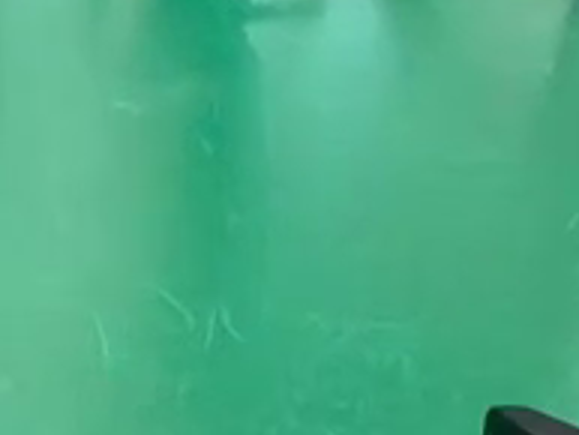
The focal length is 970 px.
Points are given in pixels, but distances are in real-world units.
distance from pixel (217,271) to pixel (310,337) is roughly 0.044 metres
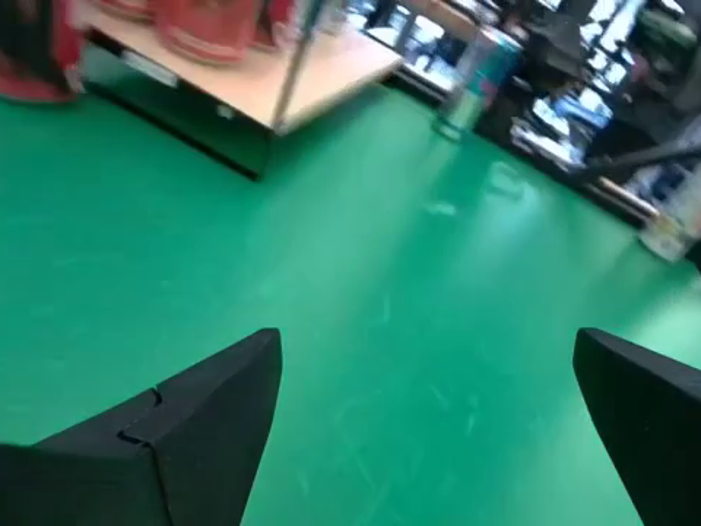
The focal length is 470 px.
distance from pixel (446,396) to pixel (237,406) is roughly 0.213 metres
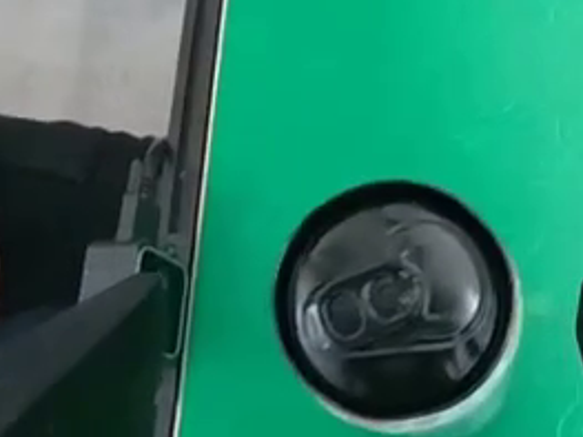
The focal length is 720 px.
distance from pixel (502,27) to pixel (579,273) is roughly 0.126 metres
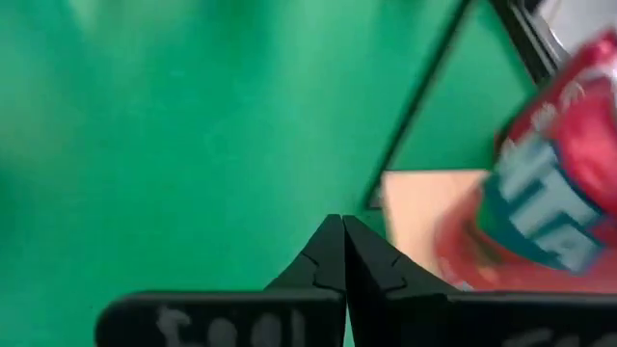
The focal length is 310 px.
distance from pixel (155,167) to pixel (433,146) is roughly 0.243 metres
